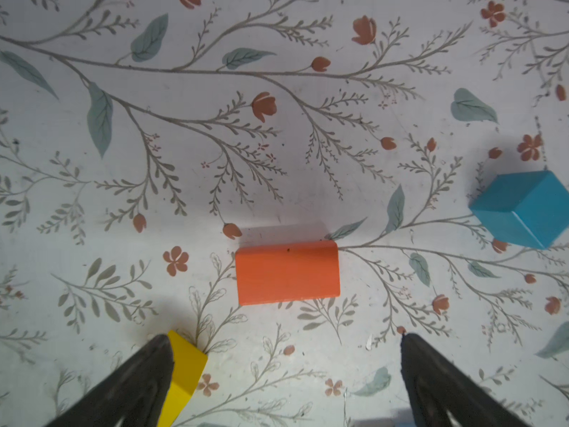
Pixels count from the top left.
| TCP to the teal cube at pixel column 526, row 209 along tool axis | 5 centimetres |
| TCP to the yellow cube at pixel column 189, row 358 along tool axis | 3 centimetres |
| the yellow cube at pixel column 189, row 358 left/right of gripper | left |
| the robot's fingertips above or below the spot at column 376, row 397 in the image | above |
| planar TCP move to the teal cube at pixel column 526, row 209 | 13 centimetres right and 3 centimetres up |
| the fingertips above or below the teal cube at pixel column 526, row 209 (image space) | below |
